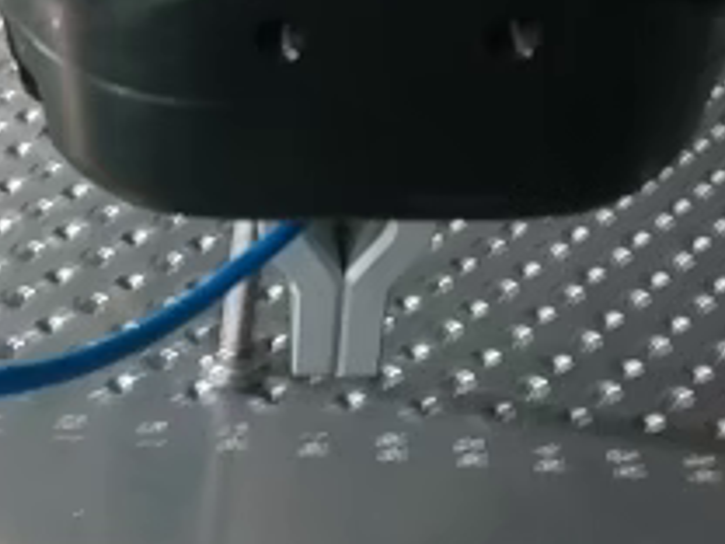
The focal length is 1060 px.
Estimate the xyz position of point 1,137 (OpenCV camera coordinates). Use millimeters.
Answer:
(-117, -44, 336)

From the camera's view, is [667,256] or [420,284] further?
[667,256]

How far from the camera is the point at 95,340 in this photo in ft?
0.897

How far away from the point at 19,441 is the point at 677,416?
0.172m

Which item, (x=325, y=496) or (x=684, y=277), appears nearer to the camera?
(x=325, y=496)

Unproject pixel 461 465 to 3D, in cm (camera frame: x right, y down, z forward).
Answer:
(2.4, 4.8, 26.4)

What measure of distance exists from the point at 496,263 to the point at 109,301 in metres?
0.119

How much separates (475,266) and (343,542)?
115mm

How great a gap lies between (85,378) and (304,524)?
0.068 metres

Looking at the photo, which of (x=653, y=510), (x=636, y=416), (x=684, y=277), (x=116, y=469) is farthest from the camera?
(x=684, y=277)

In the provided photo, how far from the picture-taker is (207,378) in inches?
10.66

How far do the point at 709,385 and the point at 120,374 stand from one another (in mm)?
162

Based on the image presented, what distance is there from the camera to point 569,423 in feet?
0.927

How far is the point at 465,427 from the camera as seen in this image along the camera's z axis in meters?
0.274

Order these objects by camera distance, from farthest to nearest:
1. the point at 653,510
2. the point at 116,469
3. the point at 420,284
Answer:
1. the point at 420,284
2. the point at 653,510
3. the point at 116,469

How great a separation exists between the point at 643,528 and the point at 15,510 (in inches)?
5.79

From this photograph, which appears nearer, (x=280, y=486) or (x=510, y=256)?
(x=280, y=486)

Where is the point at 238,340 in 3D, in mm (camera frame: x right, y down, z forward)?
(-31, 17, 266)

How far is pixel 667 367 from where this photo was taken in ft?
1.006

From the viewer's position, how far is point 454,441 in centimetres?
27.0

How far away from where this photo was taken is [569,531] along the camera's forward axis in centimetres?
25.5

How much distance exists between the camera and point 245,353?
270 mm

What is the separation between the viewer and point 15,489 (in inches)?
9.19
